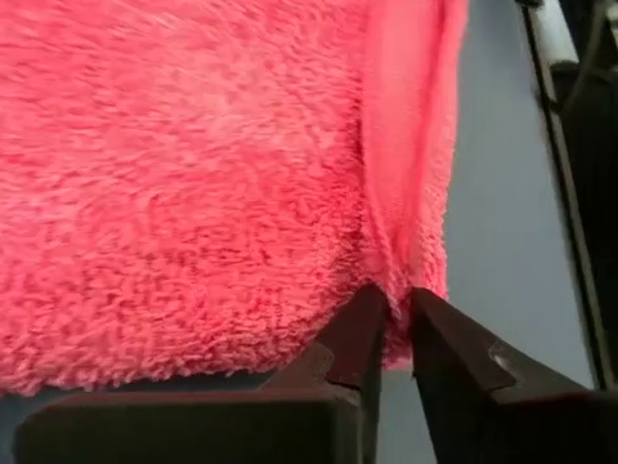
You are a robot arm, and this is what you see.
how far should the hand go to the side and up or down to be in front of the pink towel at (196,143)
Use centimetres. left: 5 and up: 4
At what distance from the camera does the pink towel at (196,143) appear, in centimetres? 10
